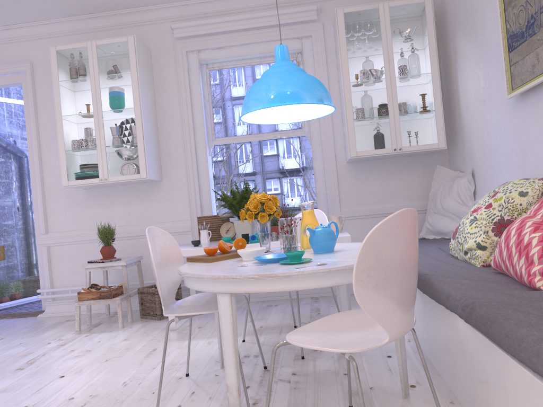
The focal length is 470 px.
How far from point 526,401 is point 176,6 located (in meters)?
4.39

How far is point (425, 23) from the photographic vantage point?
399cm

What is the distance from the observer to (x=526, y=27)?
251 cm

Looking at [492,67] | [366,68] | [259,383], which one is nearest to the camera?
[259,383]

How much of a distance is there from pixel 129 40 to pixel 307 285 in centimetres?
332

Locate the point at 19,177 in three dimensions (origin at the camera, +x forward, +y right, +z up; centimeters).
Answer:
(559, -299, 31)

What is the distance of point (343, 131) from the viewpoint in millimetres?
4398

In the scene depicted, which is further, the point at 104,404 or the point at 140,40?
the point at 140,40

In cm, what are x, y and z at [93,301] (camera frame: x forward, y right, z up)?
(388, -147, -81)

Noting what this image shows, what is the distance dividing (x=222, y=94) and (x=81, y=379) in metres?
2.97

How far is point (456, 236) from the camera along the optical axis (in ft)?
8.74

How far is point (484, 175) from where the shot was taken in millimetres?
3509

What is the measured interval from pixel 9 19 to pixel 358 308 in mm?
4248

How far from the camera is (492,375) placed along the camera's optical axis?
1527 millimetres

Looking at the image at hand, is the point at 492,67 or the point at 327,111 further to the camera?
the point at 492,67

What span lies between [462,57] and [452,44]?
28cm

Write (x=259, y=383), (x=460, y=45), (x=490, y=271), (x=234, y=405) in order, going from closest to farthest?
1. (x=234, y=405)
2. (x=490, y=271)
3. (x=259, y=383)
4. (x=460, y=45)

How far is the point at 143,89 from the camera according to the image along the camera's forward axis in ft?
14.2

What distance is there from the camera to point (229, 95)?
4706 mm

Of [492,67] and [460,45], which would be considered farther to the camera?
[460,45]

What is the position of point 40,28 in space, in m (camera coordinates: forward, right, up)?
(4.72, -2.32, 1.75)

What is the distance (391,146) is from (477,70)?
0.89 metres

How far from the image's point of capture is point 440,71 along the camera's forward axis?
4365 mm
